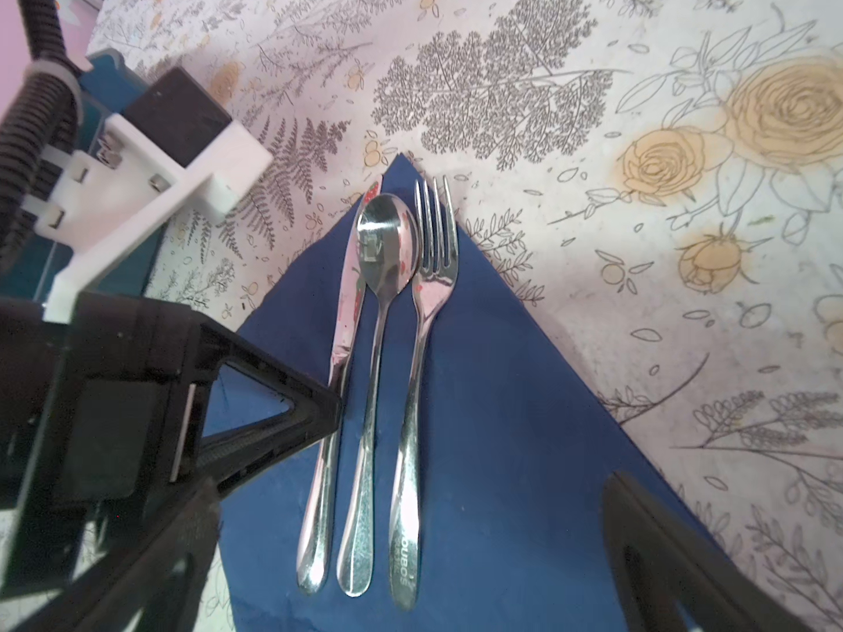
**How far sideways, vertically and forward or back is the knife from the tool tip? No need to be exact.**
0.04m left, 0.10m down, 0.04m forward.

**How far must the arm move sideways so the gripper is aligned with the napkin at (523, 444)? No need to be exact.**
0.04m right.

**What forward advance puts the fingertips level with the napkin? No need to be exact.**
0.04m.

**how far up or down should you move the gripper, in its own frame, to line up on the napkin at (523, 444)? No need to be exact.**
0.03m down.

